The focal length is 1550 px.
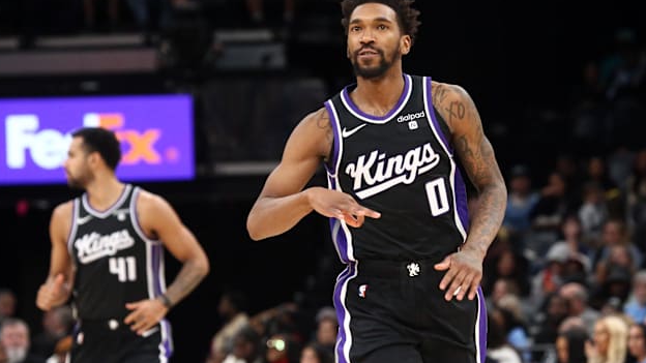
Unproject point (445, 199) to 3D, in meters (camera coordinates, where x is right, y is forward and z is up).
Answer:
(0.51, 6.44, -0.07)

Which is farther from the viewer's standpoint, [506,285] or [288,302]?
[288,302]

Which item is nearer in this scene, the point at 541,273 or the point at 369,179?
the point at 369,179

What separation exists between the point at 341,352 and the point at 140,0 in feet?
41.6

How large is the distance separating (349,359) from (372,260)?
1.37ft

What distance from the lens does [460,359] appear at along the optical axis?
6414 millimetres

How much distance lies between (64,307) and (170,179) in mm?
1830

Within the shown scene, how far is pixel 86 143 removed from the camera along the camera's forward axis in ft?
28.9

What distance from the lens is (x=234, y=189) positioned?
17553mm

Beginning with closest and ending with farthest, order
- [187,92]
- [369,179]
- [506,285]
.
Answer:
[369,179], [506,285], [187,92]

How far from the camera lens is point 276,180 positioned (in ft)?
21.3

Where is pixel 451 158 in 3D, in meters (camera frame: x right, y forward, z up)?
(0.54, 6.47, 0.09)

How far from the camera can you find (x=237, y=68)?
17.9 m

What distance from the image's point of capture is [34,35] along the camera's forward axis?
18317mm

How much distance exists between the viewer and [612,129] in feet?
60.3

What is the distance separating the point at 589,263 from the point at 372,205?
366 inches

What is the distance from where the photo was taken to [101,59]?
18011mm

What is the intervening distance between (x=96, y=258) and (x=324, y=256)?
10.4 metres

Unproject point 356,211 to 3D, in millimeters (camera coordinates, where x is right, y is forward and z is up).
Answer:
(127, 5849, -113)

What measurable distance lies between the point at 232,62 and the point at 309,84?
4.73 ft

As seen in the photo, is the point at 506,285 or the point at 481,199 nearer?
the point at 481,199

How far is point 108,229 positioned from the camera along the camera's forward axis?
8597mm

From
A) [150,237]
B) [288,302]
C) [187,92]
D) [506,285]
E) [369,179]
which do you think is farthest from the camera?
[288,302]
